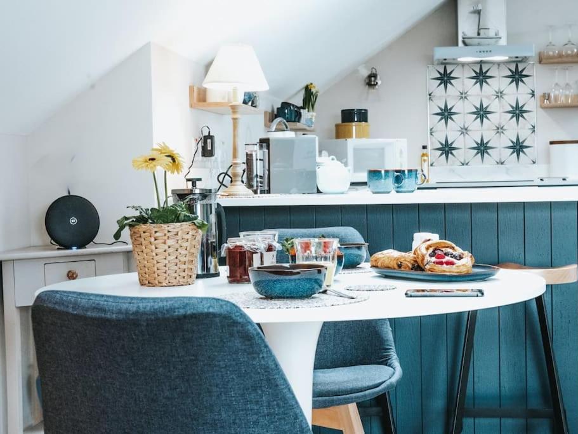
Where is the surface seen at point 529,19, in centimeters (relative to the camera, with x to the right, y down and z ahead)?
(211, -173, 657)

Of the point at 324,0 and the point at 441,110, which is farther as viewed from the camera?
the point at 441,110

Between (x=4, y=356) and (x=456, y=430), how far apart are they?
5.52ft

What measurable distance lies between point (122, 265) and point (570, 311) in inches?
67.3

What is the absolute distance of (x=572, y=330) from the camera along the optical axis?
2.76 meters

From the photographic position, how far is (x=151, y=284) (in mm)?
1720

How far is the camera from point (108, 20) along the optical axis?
8.98ft

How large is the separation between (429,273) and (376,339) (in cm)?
54

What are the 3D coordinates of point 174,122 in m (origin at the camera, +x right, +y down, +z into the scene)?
(-0.52, -0.43, 3.44)

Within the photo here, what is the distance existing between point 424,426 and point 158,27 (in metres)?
1.90

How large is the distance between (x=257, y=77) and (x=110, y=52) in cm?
66

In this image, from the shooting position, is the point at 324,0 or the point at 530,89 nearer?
the point at 324,0

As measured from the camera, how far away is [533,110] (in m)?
6.53

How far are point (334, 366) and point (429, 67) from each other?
4.90 metres

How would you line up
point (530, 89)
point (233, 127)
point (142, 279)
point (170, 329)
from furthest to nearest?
point (530, 89)
point (233, 127)
point (142, 279)
point (170, 329)

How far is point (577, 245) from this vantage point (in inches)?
109

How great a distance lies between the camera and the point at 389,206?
2.91 m

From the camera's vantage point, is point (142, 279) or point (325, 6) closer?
point (142, 279)

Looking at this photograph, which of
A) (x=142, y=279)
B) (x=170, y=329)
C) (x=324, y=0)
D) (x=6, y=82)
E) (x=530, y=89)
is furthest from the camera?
(x=530, y=89)

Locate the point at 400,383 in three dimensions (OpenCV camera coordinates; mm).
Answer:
(419, 628, 2834)

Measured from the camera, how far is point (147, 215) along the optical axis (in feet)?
5.71

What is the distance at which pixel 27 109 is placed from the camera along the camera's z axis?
294 centimetres

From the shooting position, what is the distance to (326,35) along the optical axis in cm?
486
